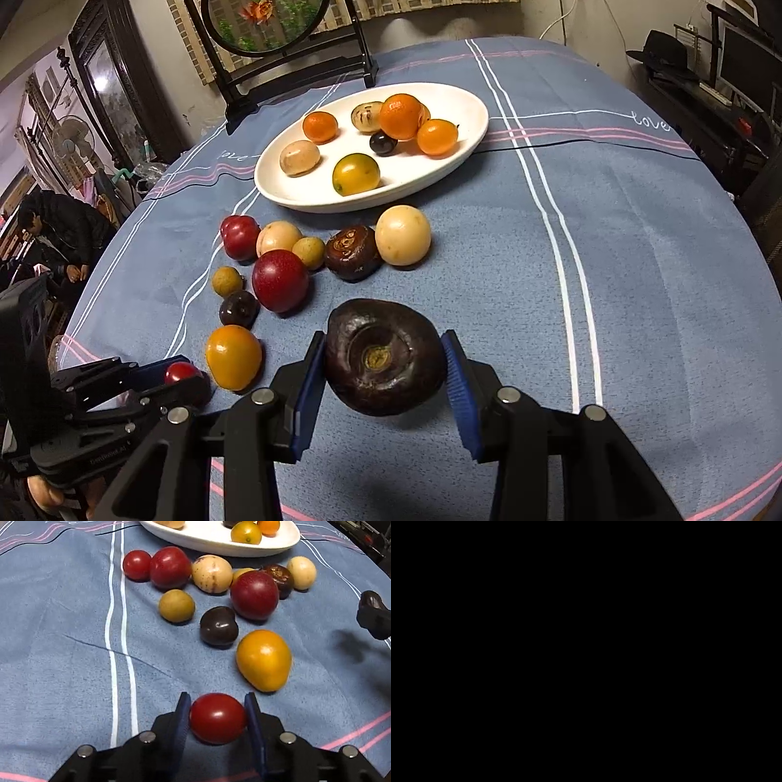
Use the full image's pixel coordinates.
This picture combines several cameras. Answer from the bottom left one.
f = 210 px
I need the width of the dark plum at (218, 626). about 2.8 cm
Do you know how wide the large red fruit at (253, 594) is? about 4.0 cm
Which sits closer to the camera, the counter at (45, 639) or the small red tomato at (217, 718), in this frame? the small red tomato
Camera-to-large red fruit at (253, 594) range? about 16.0 cm
